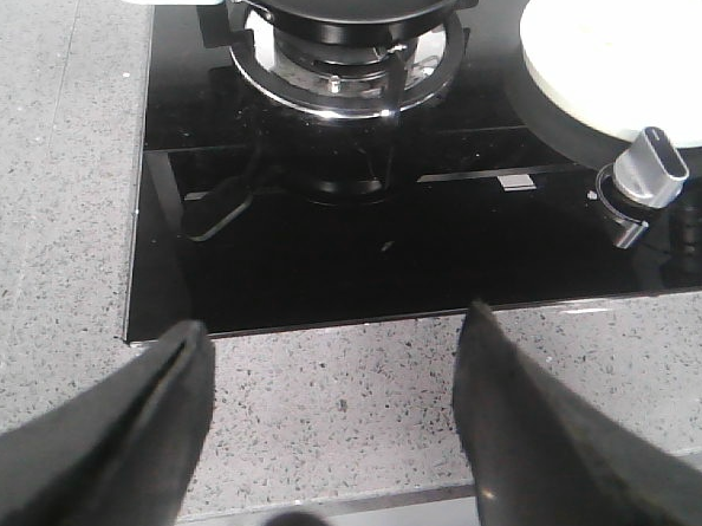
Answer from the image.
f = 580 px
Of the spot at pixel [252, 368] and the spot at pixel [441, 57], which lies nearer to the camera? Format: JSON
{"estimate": "spot at pixel [252, 368]"}

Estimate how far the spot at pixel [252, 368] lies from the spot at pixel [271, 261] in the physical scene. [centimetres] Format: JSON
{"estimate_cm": 6.4}

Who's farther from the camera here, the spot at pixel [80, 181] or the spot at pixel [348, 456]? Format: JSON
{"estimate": "spot at pixel [80, 181]"}

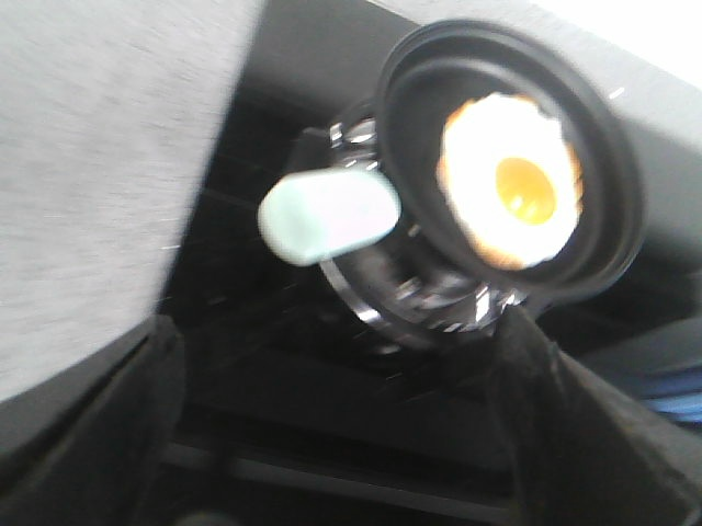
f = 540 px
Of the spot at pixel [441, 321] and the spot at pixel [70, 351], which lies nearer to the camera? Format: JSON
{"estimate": "spot at pixel [70, 351]"}

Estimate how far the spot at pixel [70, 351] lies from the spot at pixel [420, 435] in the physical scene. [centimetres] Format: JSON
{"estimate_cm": 17.9}

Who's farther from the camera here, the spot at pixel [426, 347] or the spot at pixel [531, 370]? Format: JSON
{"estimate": "spot at pixel [426, 347]"}

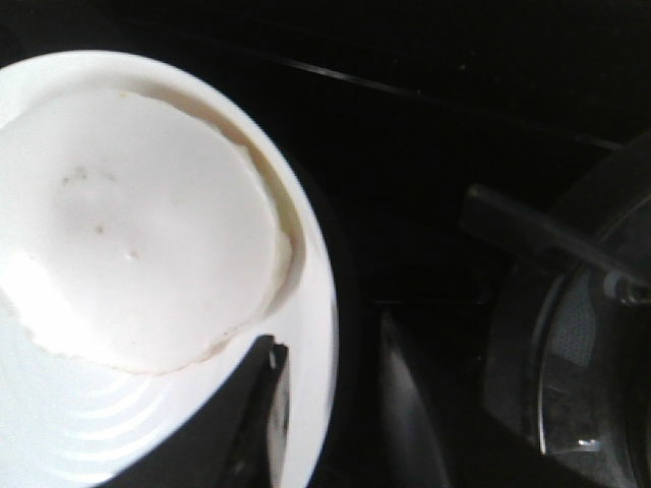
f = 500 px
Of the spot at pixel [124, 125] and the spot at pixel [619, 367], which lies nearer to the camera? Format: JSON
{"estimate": "spot at pixel [619, 367]"}

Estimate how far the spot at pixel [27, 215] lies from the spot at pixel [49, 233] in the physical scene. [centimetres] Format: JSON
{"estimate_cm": 1.0}

